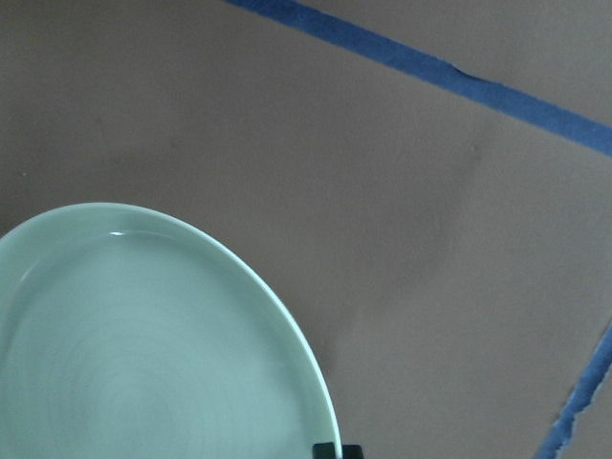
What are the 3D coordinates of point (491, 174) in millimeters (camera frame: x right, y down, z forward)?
(76, -23, 183)

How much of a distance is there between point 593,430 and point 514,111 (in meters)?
0.138

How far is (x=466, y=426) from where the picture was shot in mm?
192

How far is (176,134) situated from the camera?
19.6cm

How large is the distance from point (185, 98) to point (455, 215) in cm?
12.7

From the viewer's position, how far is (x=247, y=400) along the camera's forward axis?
18.4 cm

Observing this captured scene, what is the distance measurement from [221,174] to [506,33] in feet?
0.429

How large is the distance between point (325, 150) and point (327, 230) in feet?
0.112

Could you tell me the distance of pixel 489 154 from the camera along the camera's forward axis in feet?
0.598

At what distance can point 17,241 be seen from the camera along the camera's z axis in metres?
0.189

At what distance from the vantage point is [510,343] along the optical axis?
18.7 centimetres

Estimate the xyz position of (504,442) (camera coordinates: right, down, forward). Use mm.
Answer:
(85, 91, 190)

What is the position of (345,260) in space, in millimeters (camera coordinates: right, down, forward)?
(17, 13, 192)

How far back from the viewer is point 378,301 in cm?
19.2

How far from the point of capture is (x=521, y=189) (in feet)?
0.596

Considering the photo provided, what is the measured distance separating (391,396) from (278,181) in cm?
10.6

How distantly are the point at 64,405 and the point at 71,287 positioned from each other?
0.179 ft

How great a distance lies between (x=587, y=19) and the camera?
17.4cm
